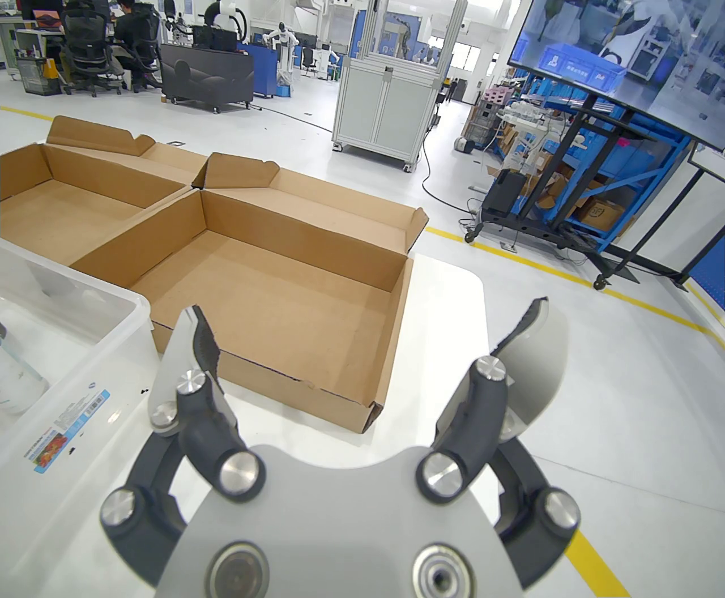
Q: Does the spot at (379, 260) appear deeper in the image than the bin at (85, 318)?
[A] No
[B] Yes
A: B
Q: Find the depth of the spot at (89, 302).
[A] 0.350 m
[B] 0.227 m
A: B
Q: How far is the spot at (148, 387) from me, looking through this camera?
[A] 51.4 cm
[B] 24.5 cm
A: B
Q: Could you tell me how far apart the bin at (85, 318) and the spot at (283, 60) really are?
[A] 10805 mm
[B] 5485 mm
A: B
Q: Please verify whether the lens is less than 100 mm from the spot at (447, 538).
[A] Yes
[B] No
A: A
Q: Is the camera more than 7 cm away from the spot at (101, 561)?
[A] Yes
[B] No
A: A
